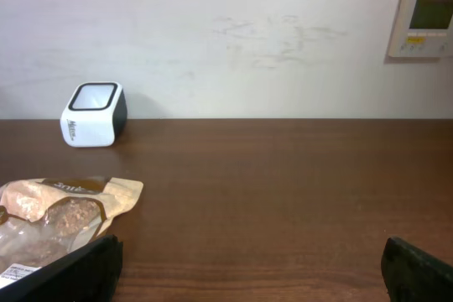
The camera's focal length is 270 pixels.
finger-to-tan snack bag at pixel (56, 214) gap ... 298 mm
